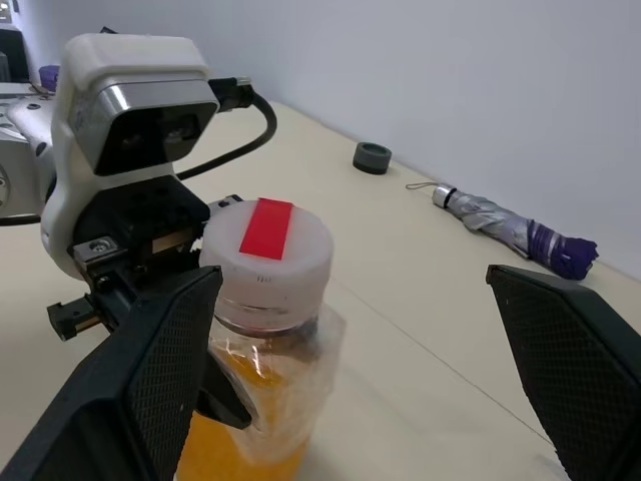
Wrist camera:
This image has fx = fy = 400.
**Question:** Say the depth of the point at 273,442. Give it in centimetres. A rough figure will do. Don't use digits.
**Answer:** Fourteen centimetres

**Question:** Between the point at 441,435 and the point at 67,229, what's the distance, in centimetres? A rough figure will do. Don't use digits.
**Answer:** Twenty-seven centimetres

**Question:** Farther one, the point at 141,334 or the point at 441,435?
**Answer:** The point at 441,435

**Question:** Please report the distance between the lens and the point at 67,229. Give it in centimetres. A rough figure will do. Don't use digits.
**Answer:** Seventeen centimetres

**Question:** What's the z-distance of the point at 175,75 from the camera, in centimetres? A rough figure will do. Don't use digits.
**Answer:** Fourteen centimetres

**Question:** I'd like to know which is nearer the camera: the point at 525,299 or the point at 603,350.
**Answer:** The point at 603,350

